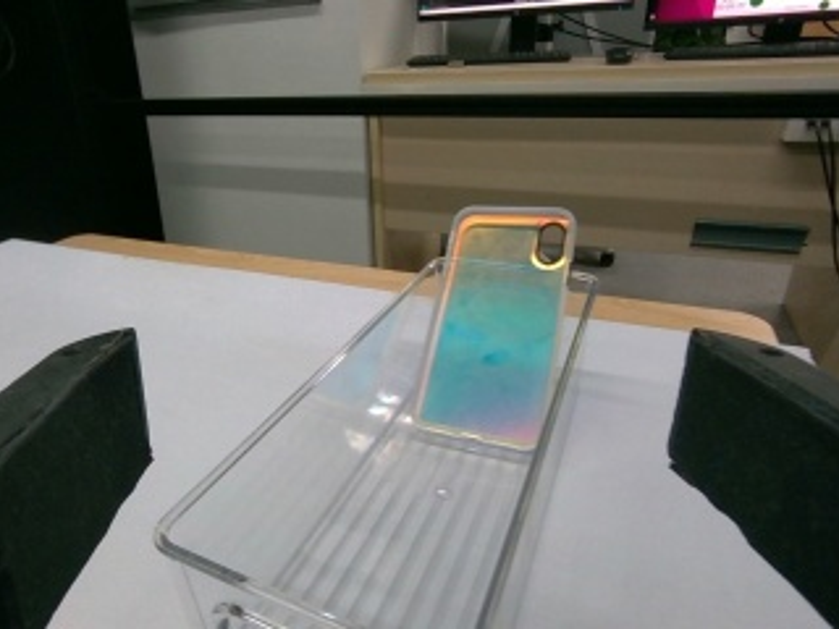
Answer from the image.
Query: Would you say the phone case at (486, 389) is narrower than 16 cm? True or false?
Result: true
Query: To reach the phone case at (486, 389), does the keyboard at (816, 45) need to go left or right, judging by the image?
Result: left
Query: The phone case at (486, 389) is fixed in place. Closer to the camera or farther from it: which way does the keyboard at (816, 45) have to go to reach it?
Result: closer
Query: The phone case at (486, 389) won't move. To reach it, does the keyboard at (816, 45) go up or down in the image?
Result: down
